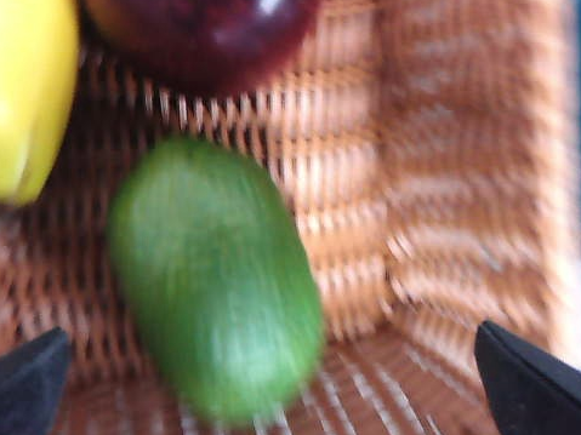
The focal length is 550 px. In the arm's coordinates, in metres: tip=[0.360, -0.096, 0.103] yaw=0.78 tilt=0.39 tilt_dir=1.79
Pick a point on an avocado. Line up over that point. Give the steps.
Avocado: at (210, 262)
Spot straight below the gripper: (261, 319)
Gap right in the picture ≈ -0.013 m
Gap up in the picture ≈ 0.015 m
Picture right, in the arm's axes = (cos(yaw), sin(yaw)) = (cos(0.78), sin(0.78)) = (0.711, 0.703)
Picture up, in the arm's axes = (-sin(yaw), cos(yaw)) = (-0.703, 0.711)
Move = gap right × picture right + gap up × picture up = -0.013 × (0.711, 0.703) + 0.015 × (-0.703, 0.711) = (-0.020, 0.002) m
Goal = tip + move = (0.360, -0.096) + (-0.020, 0.002) = (0.340, -0.094) m
Distance to move = √((-0.020)² + 0.002²) = 0.02010 m
Lined up before the move (within 0.02 m)? 0.02010 ≥ 0.02, so no
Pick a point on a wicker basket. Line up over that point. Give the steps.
Wicker basket: at (415, 135)
Spot straight below the gripper: (261, 319)
Gap right in the picture ≈ 0.059 m
Gap up in the picture ≈ 0.053 m
Picture right, in the arm's axes = (cos(yaw), sin(yaw)) = (cos(0.78), sin(0.78)) = (0.711, 0.703)
Picture up, in the arm's axes = (-sin(yaw), cos(yaw)) = (-0.703, 0.711)
Move = gap right × picture right + gap up × picture up = 0.059 × (0.711, 0.703) + 0.053 × (-0.703, 0.711) = (0.005, 0.079) m
Goal = tip + move = (0.360, -0.096) + (0.005, 0.079) = (0.365, -0.017) m
Distance to move = √(0.005² + 0.079²) = 0.079 m
Lined up before the move (within 0.02 m)? 0.079 ≥ 0.02, so no
